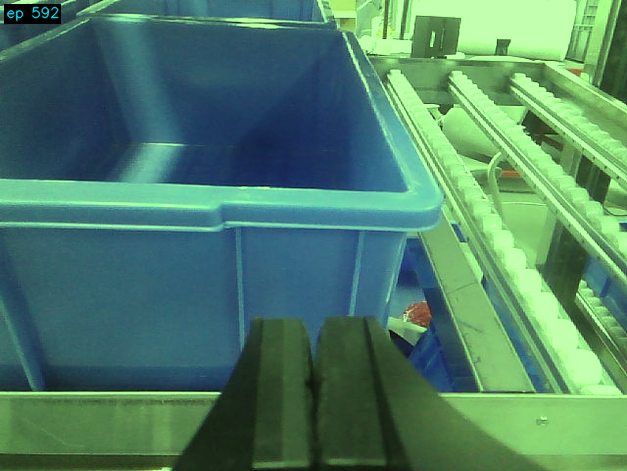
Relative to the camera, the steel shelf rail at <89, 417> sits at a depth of 0.325 m.
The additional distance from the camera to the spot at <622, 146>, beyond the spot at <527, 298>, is 0.349 m.
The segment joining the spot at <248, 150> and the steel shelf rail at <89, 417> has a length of 0.450 m.
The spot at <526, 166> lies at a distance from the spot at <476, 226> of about 0.240 m.
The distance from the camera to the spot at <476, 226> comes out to 0.587 m.
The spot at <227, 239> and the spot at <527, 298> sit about 0.317 m from each other.
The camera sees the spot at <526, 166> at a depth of 0.762 m.
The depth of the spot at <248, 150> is 0.706 m.
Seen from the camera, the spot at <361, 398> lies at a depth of 0.084 m.
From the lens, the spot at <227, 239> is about 0.267 m away.
